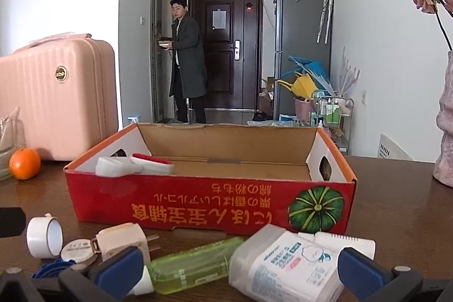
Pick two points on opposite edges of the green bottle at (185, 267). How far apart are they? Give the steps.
Physical size ~ 3.3 cm
Edge pixels: (181, 251), (192, 288)
Size in the image = sqrt((192 - 181)**2 + (288 - 251)**2) = 39 px
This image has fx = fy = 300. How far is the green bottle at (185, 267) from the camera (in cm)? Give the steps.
Depth = focal length * physical size / size in the image = 300 * 3.3 / 39 = 25.4 cm
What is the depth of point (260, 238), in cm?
24.8
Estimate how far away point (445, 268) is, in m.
0.26
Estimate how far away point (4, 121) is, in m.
0.45
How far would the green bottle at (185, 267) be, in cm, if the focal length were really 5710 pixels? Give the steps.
Depth = focal length * physical size / size in the image = 5710 * 3.3 / 39 = 483.2 cm
